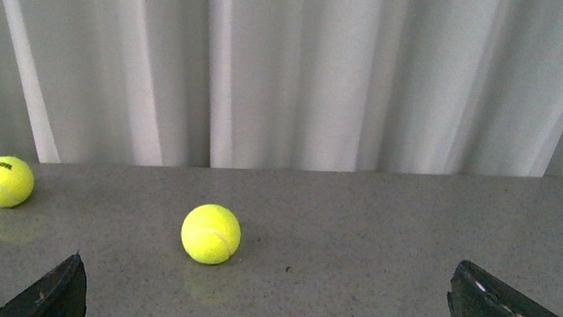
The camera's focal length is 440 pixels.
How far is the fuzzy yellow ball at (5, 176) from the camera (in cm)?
59.8
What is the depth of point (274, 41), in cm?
61.1
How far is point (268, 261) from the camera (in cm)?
50.9
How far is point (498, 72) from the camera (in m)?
0.64
